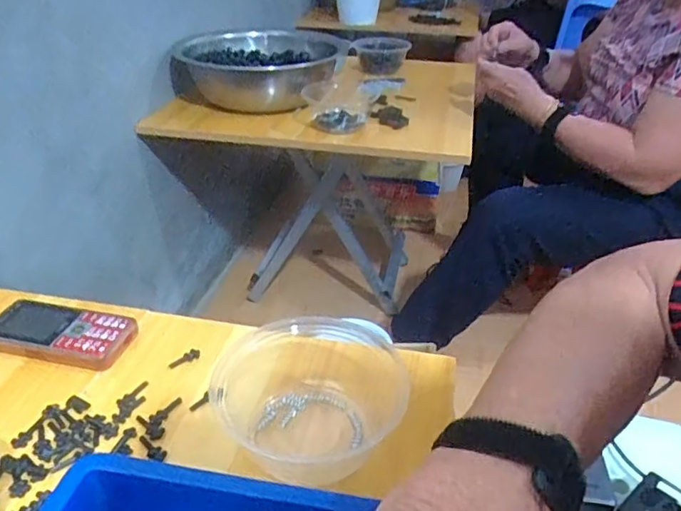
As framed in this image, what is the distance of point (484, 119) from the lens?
1067 mm

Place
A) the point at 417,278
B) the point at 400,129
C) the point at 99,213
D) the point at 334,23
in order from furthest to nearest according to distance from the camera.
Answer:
the point at 334,23 → the point at 417,278 → the point at 400,129 → the point at 99,213

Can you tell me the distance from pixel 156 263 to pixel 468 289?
2.057ft

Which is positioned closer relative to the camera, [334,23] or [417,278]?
[417,278]

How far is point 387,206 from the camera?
167.5 centimetres

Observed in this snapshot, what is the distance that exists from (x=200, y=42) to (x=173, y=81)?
97 mm

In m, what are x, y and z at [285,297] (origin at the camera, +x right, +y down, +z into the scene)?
(-0.141, 0.109, 1.427)

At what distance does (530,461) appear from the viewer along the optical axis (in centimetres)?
24.8

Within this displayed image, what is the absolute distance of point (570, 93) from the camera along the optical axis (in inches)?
43.33

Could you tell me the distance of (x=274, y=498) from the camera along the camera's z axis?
314 mm

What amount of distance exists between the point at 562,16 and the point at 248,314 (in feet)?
4.09

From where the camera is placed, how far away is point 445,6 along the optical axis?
2.17 metres

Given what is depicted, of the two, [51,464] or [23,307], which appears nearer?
[51,464]

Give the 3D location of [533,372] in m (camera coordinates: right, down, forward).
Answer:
(0.101, 0.061, 0.290)

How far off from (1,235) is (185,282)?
548 millimetres

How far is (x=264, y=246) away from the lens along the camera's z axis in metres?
1.61

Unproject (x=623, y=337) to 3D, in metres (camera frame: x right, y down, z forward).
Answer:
(0.152, 0.044, 0.298)

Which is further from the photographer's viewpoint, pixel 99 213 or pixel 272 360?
pixel 99 213

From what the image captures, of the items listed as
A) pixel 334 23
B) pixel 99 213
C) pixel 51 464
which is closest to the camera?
pixel 51 464

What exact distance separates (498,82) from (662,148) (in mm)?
280

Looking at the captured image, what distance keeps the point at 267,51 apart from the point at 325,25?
0.82m

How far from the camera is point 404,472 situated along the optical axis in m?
0.45

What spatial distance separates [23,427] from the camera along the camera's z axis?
1.427ft
